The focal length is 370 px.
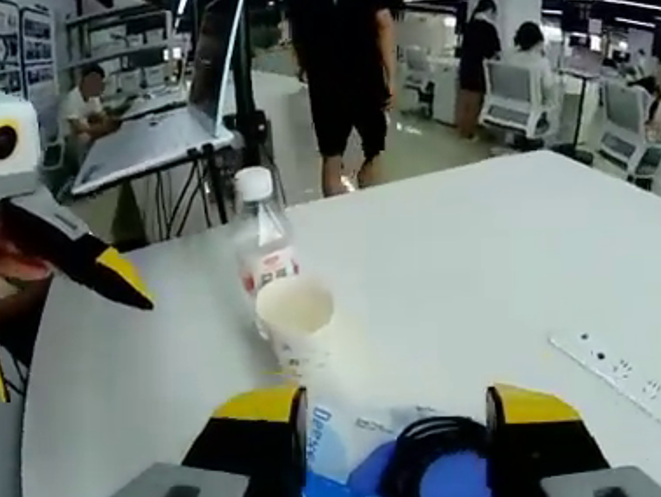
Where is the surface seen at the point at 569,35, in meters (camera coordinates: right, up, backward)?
(2.169, 1.992, -2.482)

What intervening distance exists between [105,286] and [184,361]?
0.575 ft

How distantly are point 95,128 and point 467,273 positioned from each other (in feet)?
11.372

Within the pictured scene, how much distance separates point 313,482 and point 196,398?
15.5 centimetres

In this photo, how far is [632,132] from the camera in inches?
66.95

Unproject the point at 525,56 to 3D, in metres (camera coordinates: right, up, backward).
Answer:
(1.429, 1.446, -2.217)

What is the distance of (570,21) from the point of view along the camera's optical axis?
2.380 metres

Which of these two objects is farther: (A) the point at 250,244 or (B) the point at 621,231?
(B) the point at 621,231

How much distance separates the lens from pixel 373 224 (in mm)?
577

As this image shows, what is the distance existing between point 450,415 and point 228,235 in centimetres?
43.2

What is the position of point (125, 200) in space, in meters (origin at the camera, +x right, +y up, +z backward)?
(-1.605, 0.334, -2.519)

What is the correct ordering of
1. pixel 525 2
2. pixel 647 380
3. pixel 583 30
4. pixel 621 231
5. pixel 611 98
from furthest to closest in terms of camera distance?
pixel 525 2
pixel 583 30
pixel 611 98
pixel 621 231
pixel 647 380

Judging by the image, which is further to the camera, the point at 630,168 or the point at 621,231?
the point at 630,168

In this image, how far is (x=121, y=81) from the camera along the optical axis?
3.650 m

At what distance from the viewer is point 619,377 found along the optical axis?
269 mm

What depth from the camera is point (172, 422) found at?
0.957 feet

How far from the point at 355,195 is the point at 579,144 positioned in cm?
345.7

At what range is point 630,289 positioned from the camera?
0.371 m

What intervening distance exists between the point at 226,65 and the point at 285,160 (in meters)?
1.577

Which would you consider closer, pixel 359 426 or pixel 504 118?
pixel 359 426

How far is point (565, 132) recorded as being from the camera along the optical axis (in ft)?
9.499

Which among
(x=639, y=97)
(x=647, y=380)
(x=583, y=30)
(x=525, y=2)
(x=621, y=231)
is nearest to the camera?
(x=647, y=380)

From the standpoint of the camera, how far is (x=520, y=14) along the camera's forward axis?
12.598 feet
